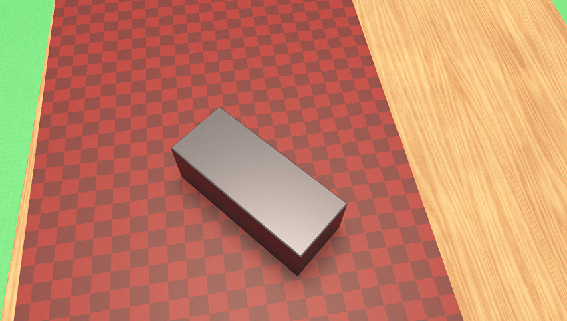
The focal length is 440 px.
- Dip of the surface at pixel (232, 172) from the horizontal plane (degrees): 0
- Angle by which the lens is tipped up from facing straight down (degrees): 30
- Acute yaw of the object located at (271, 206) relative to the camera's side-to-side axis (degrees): 41
